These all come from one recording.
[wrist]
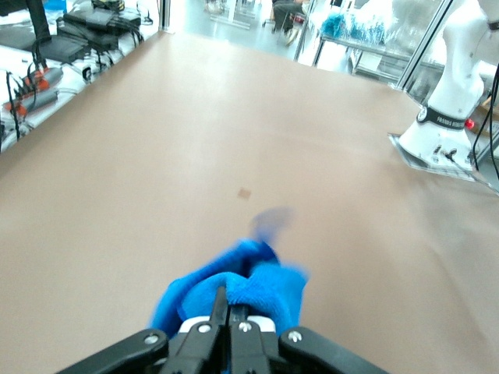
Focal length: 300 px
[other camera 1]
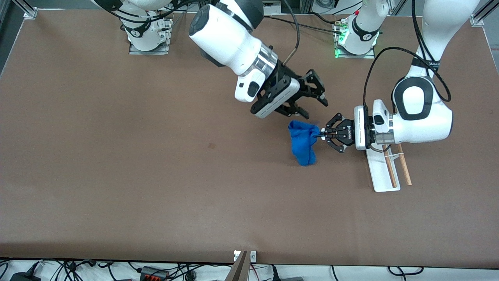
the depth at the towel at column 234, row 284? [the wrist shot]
Approximately 147 millimetres.
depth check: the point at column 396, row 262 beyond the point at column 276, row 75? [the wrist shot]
No.
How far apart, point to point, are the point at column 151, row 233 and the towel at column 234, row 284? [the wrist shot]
Approximately 379 millimetres.
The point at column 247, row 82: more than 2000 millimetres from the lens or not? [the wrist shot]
No.
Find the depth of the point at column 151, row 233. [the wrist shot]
Approximately 492 millimetres.
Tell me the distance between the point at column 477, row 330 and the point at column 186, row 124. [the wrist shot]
Approximately 729 millimetres.
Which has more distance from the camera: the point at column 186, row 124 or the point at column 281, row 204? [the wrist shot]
The point at column 186, row 124.
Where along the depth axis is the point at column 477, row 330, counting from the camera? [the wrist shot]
Approximately 485 millimetres.
